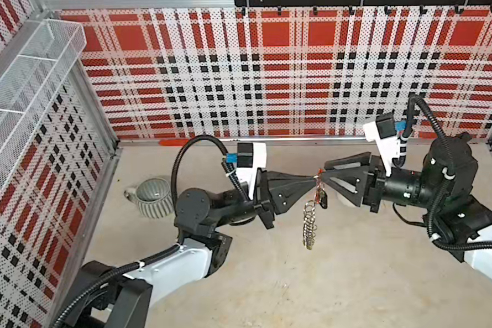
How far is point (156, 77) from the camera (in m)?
1.120
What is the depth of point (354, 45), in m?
1.057
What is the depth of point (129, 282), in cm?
48.1
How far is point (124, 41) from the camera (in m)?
1.031
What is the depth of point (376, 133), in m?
0.619
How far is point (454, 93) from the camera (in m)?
1.173
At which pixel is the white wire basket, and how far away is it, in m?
(58, 44), 0.912 m
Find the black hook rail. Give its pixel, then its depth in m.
(314, 2), 0.910 m
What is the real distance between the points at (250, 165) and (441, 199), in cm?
28.8
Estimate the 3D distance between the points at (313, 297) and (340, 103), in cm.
58.3
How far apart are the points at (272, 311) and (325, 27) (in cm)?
69.2
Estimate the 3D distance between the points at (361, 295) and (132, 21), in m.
0.853
